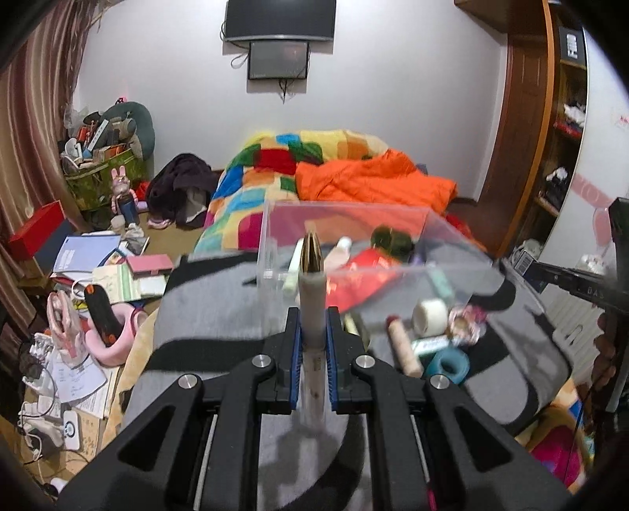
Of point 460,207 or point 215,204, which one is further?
point 460,207

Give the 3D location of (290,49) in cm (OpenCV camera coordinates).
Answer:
(-15.8, -135.2, 116.5)

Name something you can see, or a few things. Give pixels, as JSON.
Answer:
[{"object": "clear plastic bin", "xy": [271, 240]}]

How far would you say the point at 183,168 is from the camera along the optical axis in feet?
2.819

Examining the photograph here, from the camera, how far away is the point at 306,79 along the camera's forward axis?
1.376 meters

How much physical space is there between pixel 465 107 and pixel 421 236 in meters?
2.139

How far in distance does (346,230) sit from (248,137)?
1.564 metres

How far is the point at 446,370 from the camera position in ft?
0.608

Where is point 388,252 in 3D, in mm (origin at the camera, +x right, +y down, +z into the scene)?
(103, -3, 324)

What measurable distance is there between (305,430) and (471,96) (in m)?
2.531

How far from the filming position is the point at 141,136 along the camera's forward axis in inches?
48.07

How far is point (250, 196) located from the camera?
2.318 feet

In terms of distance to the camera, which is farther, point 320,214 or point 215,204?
point 215,204

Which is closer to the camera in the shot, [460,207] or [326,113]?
[326,113]

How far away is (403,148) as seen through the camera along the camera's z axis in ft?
5.920

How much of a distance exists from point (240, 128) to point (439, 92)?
1.648m

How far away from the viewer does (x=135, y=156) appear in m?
1.252

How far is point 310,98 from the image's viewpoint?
147.2 cm
